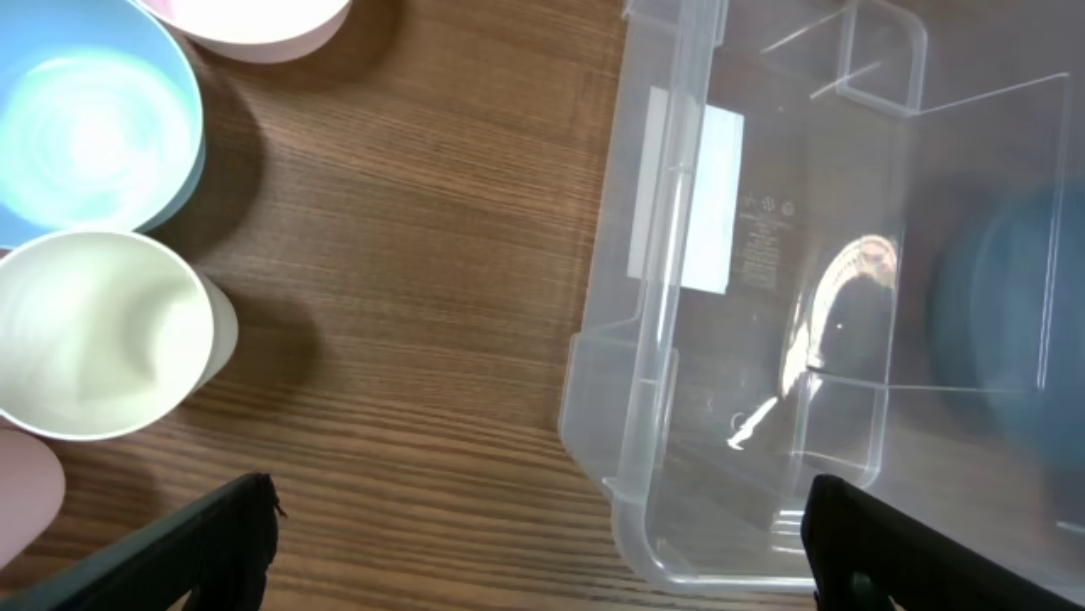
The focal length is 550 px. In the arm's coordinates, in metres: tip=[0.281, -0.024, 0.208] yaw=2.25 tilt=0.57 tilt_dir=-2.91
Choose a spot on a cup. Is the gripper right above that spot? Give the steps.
Cup: at (119, 321)
Going straight down, the gripper lands at: (436, 387)
Offset right in the image ≈ -0.153 m
Offset up in the image ≈ 0.035 m
Image right, in the arm's axes = (cos(yaw), sin(yaw)) = (cos(2.25), sin(2.25)) = (-0.628, 0.778)
Image up, in the arm's axes = (-sin(yaw), cos(yaw)) = (-0.778, -0.628)
Move = offset right × image right + offset up × image up = -0.153 × (-0.628, 0.778) + 0.035 × (-0.778, -0.628) = (0.069, -0.141) m
Goal = tip + move = (0.281, -0.024) + (0.069, -0.141) = (0.350, -0.165) m
Distance to move = √(0.069² + (-0.141)²) = 0.157 m
Lined up (within 0.02 m)? 0.157 ≥ 0.02, so no
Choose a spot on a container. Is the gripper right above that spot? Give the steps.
Container: at (834, 330)
Going straight down, the gripper lands at: (436, 387)
Offset right in the image ≈ 0.274 m
Offset up in the image ≈ 0.035 m
Image right, in the arm's axes = (cos(yaw), sin(yaw)) = (cos(2.25), sin(2.25)) = (-0.628, 0.778)
Image up, in the arm's axes = (-sin(yaw), cos(yaw)) = (-0.778, -0.628)
Move = offset right × image right + offset up × image up = 0.274 × (-0.628, 0.778) + 0.035 × (-0.778, -0.628) = (-0.199, 0.191) m
Goal = tip + move = (0.281, -0.024) + (-0.199, 0.191) = (0.082, 0.167) m
Distance to move = √((-0.199)² + 0.191²) = 0.276 m
Lined up (within 0.02 m)? 0.276 ≥ 0.02, so no
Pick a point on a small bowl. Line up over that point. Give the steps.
Small bowl: at (273, 41)
Going straight down, the gripper lands at: (436, 387)
Offset right in the image ≈ -0.082 m
Offset up in the image ≈ 0.165 m
Image right, in the arm's axes = (cos(yaw), sin(yaw)) = (cos(2.25), sin(2.25)) = (-0.628, 0.778)
Image up, in the arm's axes = (-sin(yaw), cos(yaw)) = (-0.778, -0.628)
Move = offset right × image right + offset up × image up = -0.082 × (-0.628, 0.778) + 0.165 × (-0.778, -0.628) = (-0.077, -0.167) m
Goal = tip + move = (0.281, -0.024) + (-0.077, -0.167) = (0.204, -0.191) m
Distance to move = √((-0.077)² + (-0.167)²) = 0.184 m
Lined up before the move (within 0.02 m)? 0.184 ≥ 0.02, so no
